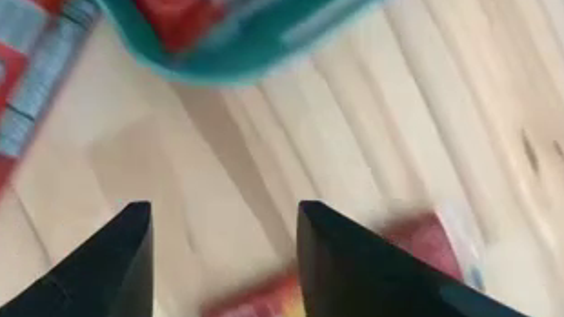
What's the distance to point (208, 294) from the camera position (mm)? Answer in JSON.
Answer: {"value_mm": 372}
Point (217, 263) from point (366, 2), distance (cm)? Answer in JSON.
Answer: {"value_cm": 19.0}
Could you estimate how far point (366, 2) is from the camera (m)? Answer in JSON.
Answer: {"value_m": 0.260}
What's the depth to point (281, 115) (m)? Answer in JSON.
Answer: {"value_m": 0.374}
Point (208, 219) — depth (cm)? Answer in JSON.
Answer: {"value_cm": 36.8}
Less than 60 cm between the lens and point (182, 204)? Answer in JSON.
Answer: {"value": true}
